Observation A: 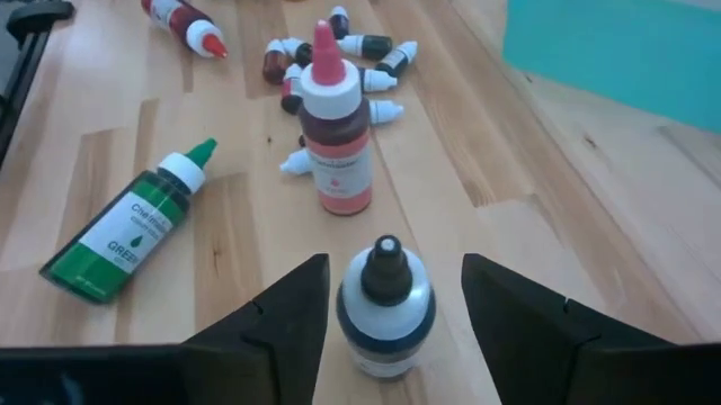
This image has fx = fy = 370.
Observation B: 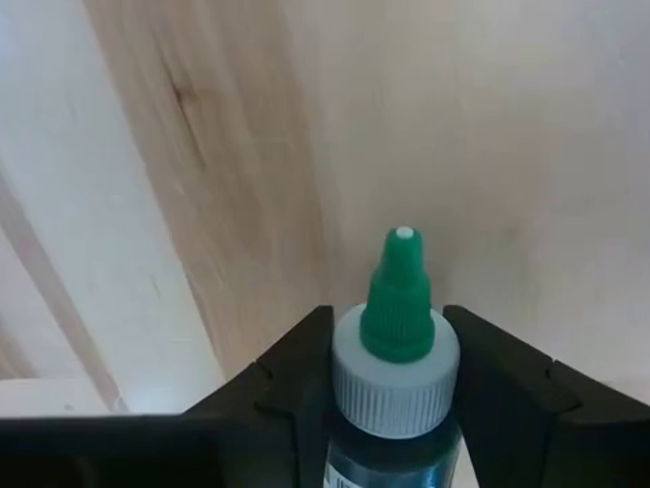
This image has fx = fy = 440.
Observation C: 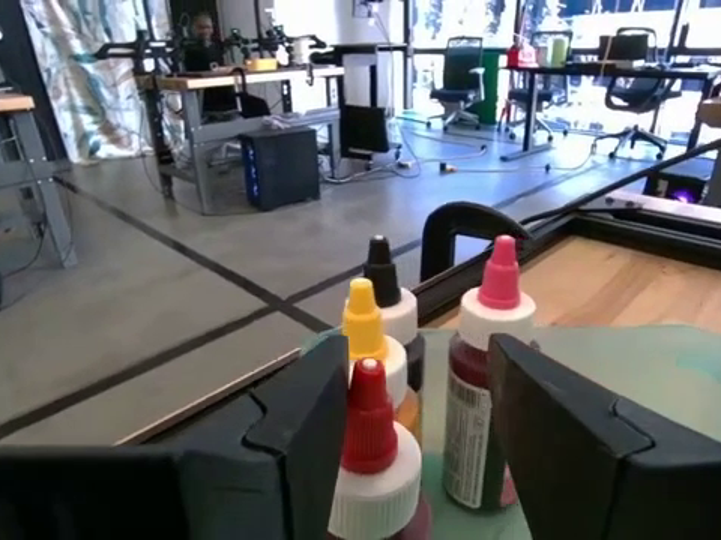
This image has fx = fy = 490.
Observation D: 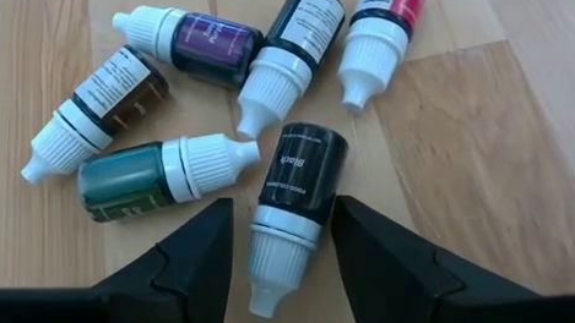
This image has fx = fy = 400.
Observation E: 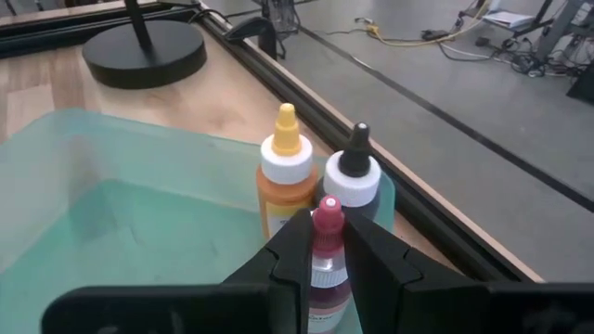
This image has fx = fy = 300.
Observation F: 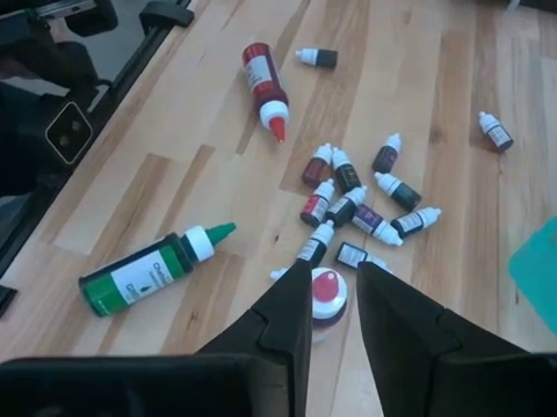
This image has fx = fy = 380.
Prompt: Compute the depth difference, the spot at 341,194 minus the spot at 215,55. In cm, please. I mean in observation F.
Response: -8.6 cm

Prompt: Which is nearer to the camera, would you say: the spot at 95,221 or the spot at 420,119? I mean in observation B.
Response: the spot at 420,119

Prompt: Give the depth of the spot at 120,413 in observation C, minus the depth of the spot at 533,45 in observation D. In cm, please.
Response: 135.1 cm

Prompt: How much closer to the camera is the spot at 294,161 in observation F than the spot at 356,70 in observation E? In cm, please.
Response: 171.0 cm

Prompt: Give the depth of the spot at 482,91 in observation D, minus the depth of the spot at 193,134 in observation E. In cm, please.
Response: -8.5 cm

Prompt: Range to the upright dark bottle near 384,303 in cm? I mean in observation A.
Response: 11.8 cm

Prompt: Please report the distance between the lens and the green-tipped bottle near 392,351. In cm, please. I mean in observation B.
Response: 8.5 cm

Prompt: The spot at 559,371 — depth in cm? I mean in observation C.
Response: 8.3 cm

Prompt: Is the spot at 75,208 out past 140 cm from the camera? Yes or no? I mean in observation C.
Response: yes

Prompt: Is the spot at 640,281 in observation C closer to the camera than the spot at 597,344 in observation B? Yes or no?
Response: no

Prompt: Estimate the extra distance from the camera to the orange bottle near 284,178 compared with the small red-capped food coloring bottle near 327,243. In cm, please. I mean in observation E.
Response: 4.7 cm

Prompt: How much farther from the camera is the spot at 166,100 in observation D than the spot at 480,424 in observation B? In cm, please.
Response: 4.3 cm

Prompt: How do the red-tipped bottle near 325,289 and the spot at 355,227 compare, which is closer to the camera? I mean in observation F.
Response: the red-tipped bottle near 325,289

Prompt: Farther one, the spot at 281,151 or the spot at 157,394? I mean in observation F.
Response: the spot at 281,151

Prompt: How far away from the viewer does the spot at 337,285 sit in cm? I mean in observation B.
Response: 11.4 cm

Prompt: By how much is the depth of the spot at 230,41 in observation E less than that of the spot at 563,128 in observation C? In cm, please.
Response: 399.8 cm

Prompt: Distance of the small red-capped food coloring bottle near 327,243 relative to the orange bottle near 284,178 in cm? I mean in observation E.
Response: 5.5 cm

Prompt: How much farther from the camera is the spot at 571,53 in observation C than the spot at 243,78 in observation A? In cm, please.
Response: 333.6 cm

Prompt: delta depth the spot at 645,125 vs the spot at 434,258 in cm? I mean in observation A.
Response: 5.0 cm

